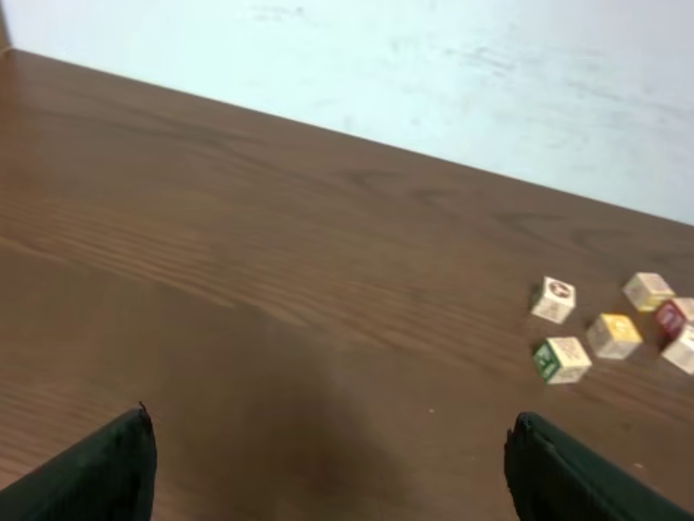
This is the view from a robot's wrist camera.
the surface at (x=5, y=409) to the surface at (x=465, y=406) dist (mm): 342
farther from lens, the surface at (x=60, y=294) or the surface at (x=410, y=234): surface at (x=410, y=234)
farther from lens, the surface at (x=465, y=406) or the surface at (x=247, y=460): surface at (x=465, y=406)
sensor-to-surface at (x=5, y=409) distance (mm): 324
range to the surface at (x=136, y=316) (mm): 398
